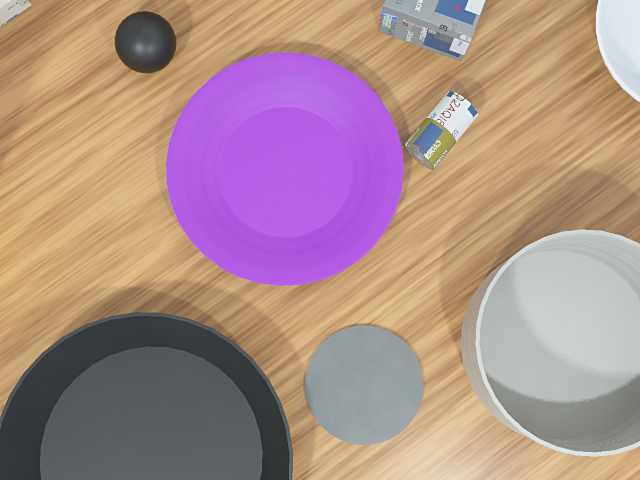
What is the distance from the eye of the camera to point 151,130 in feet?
2.76

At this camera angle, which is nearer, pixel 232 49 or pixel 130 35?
pixel 130 35

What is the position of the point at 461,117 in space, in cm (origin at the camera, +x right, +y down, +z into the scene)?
(11.9, -10.3, 80.9)

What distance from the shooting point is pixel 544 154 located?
83.7cm

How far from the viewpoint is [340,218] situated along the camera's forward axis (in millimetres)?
824

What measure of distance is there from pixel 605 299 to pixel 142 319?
15.33 inches

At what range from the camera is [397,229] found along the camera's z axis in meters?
0.83

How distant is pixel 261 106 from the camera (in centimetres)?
83.7

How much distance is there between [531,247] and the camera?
2.398 ft

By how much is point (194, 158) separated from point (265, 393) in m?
0.21

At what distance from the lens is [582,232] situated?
73.2 centimetres

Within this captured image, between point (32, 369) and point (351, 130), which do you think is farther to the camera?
point (351, 130)

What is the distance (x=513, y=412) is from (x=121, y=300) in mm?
345

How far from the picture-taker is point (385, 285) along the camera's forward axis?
2.698 feet

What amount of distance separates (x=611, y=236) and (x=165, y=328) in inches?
14.25

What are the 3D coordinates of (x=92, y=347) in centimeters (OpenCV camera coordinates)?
(-18.8, 8.9, 79.4)
